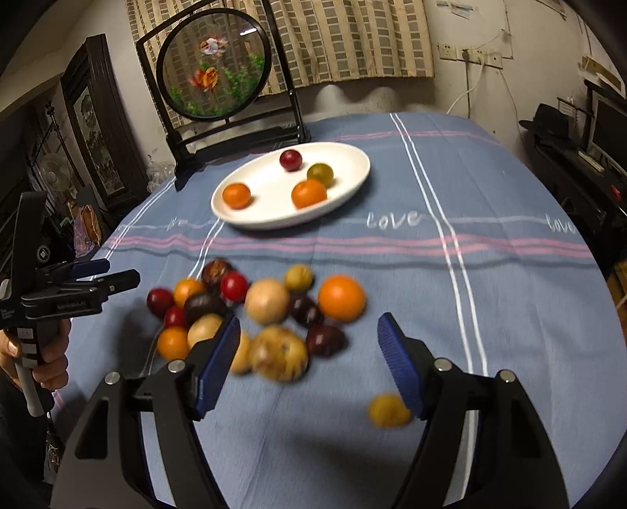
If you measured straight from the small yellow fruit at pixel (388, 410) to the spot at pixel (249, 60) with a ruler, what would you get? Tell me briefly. Best guess: 606 millimeters.
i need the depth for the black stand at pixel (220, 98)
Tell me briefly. Somewhere near 448 millimeters.
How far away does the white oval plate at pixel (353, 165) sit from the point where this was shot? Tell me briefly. Close to 362 millimeters.
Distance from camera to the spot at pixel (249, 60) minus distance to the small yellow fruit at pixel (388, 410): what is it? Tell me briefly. Looks like 260 millimeters.
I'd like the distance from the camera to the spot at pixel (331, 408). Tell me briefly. Roughly 147 millimeters from the viewpoint.
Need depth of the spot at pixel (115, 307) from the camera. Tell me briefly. Somewhere near 276 millimeters.
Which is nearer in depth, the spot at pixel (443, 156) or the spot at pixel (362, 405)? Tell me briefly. Pretty sure it's the spot at pixel (362, 405).
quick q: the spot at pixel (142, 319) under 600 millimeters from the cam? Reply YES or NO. YES.
